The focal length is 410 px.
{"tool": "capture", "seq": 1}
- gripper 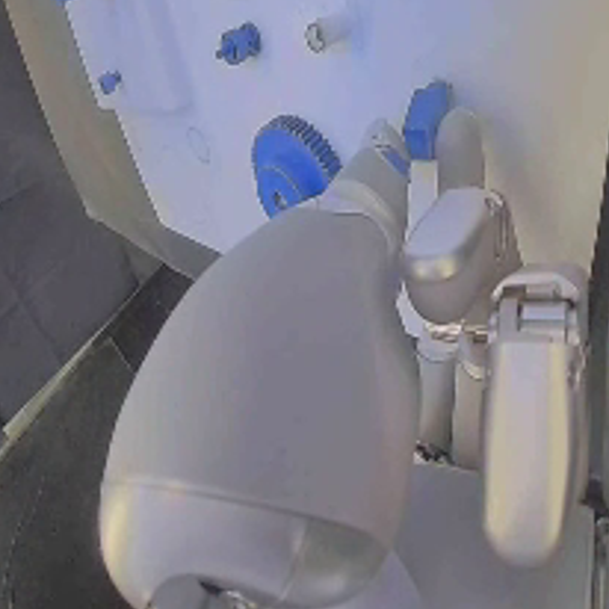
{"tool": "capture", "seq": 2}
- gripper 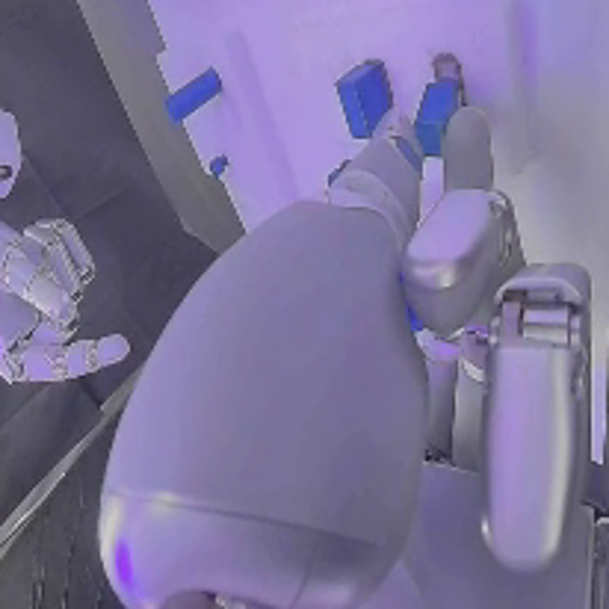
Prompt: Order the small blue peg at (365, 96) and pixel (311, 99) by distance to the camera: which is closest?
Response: the small blue peg at (365, 96)

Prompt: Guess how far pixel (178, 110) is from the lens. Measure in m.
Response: 0.243 m

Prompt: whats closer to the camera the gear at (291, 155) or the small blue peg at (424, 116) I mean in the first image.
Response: the small blue peg

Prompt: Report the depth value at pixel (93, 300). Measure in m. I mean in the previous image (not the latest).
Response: 1.218 m

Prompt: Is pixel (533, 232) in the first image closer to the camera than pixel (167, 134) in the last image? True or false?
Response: true

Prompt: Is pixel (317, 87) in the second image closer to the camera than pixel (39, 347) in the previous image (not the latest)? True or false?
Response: true

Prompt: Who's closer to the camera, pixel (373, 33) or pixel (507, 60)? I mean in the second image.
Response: pixel (507, 60)

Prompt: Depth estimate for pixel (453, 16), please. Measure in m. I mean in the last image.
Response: 0.108 m

